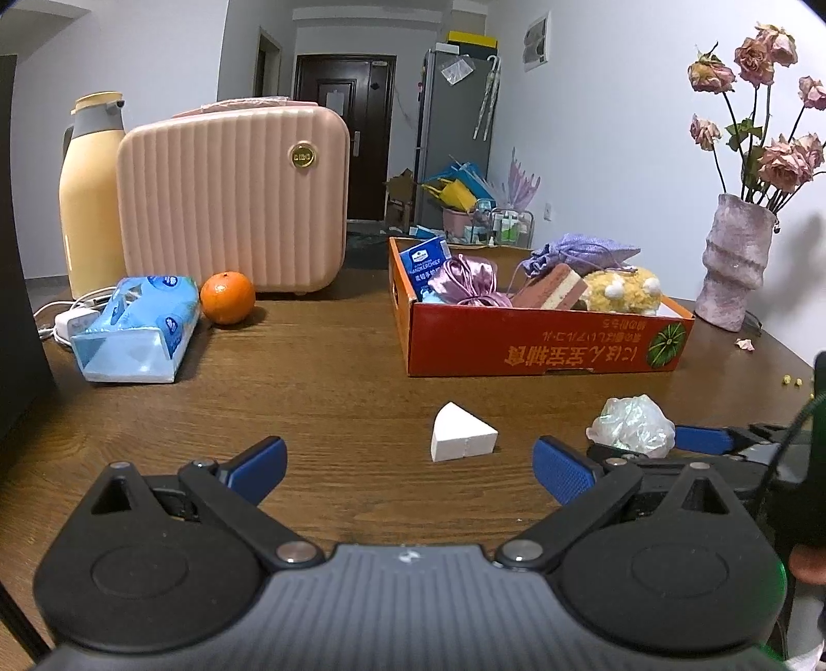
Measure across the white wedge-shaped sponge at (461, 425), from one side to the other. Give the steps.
Actual size ≈ 3.7 cm
Opposite edges: (458, 406), (466, 457)
Size in pixels = sqrt((466 - 458)^2 + (457 - 406)^2) = 52 px
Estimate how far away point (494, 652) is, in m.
0.037
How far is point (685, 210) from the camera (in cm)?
87.5
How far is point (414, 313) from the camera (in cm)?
30.7
